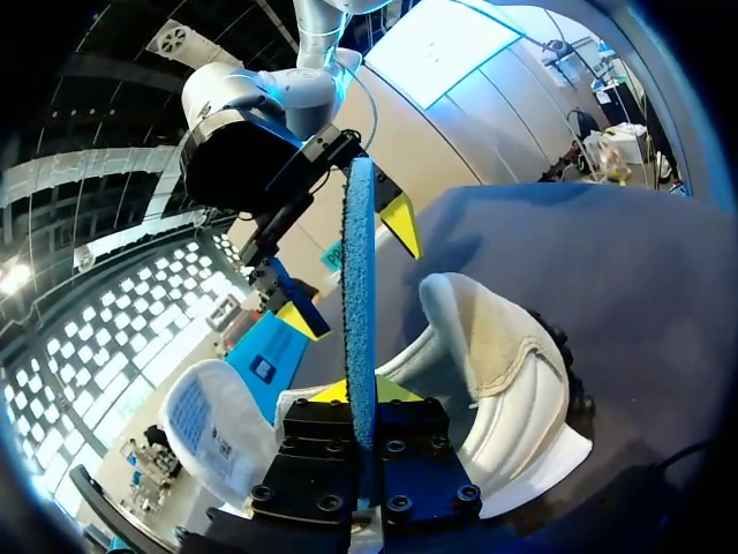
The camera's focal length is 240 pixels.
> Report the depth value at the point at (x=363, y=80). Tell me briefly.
152 cm from the camera.
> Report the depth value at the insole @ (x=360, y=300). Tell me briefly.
6 cm from the camera.
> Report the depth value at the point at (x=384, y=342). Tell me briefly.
34 cm from the camera.
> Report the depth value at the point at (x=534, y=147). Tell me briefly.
162 cm from the camera.
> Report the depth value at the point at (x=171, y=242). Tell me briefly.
529 cm from the camera.
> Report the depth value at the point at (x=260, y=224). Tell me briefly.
18 cm from the camera.
